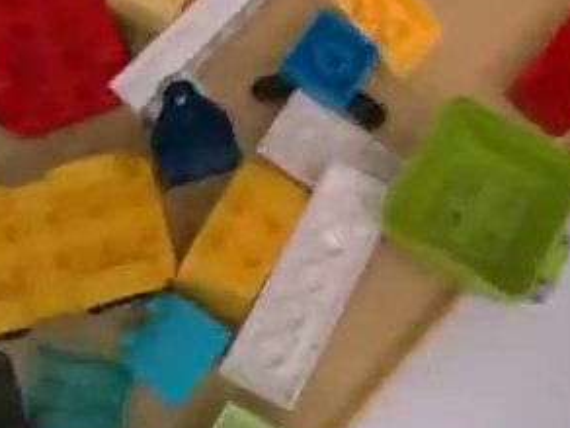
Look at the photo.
**Question:** More than 8 centimeters wide: is that true of the smaller yellow block at 243,233? Yes or no?
**Answer:** No

**Question:** How distant is the yellow wheeled block at 45,253 from the green tub-like block at 481,200 (centimeters)?
**Answer:** 17.3 centimeters

**Question:** Check the length of the smaller yellow block at 243,233. (Unit: centimeters)
**Answer:** 5.9 centimeters

**Question:** What's the distance to the long white block at 311,294 from the camera position (centimeters)?
**Answer:** 30.6 centimeters

